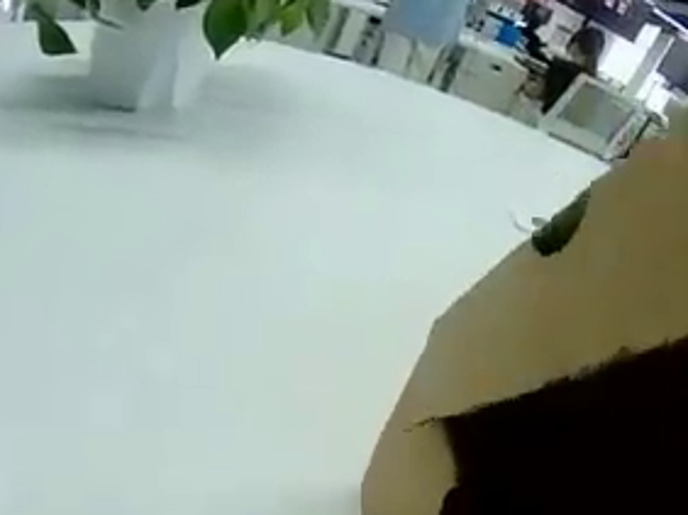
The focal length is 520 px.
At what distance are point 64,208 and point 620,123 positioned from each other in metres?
2.827

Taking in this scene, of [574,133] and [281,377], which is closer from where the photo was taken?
[281,377]

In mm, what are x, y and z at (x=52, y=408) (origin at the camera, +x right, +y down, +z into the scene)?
(-135, 56, 200)

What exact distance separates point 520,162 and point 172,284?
611 millimetres

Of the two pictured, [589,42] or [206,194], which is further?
[589,42]

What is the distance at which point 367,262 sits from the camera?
366 millimetres

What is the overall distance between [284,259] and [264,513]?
185mm

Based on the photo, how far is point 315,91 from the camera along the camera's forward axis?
0.734 metres

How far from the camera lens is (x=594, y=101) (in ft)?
7.919

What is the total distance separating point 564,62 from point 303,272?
2660mm

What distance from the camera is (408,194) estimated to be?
1.625 feet

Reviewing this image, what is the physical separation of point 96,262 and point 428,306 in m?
0.217

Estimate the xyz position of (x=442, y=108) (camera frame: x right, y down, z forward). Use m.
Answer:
(0.161, -0.271, 0.886)

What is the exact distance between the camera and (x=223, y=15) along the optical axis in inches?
15.97

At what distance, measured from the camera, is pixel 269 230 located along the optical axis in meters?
0.369

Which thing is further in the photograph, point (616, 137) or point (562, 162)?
point (616, 137)

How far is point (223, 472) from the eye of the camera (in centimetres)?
19.7

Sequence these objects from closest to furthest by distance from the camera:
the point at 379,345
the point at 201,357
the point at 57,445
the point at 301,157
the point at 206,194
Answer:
the point at 57,445, the point at 201,357, the point at 379,345, the point at 206,194, the point at 301,157

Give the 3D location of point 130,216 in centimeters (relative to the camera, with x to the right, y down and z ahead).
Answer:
(-15.1, -3.7, 34.3)

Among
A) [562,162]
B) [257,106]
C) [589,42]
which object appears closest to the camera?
[257,106]

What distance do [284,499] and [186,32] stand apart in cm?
45.7

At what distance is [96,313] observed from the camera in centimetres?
25.7

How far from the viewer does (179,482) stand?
7.38 inches
